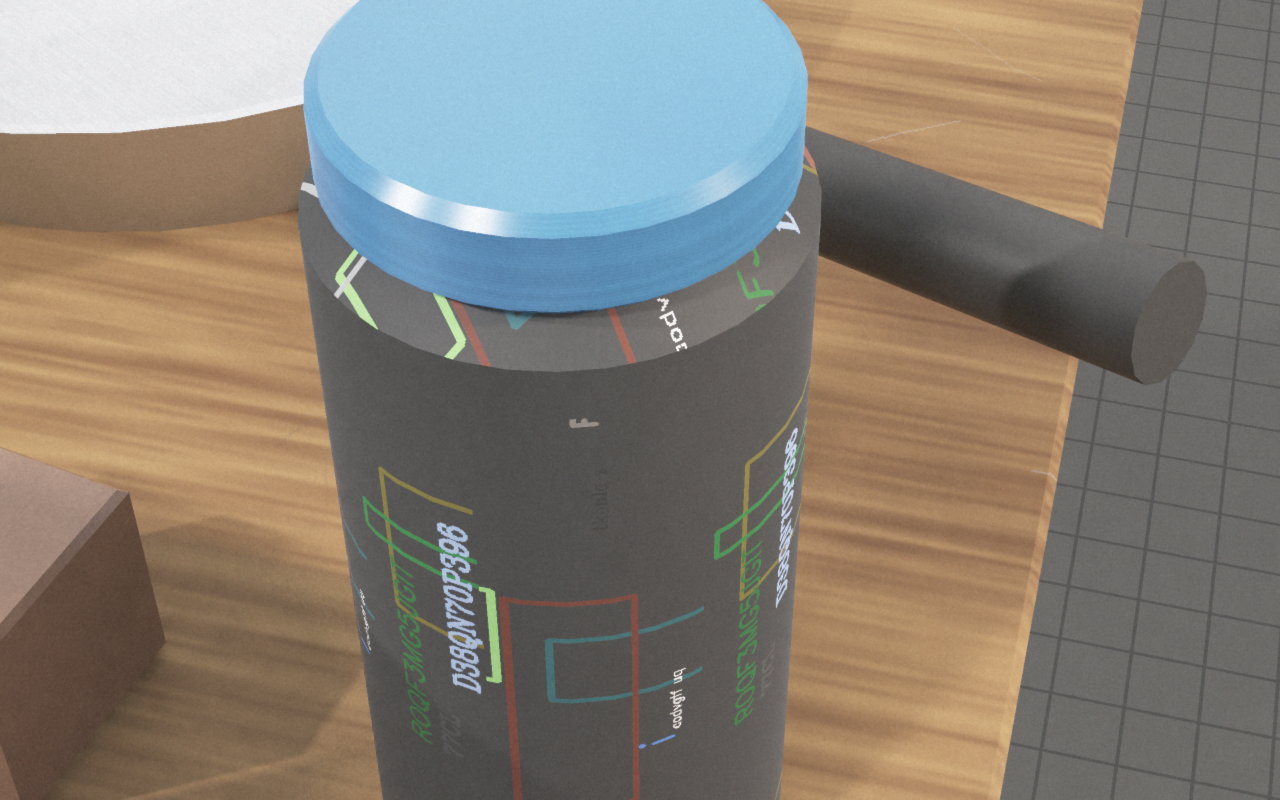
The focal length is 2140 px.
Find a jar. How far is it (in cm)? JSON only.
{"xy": [566, 385], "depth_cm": 25.3}
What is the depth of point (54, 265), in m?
0.467
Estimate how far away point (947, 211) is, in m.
0.373
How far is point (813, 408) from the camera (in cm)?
43.4
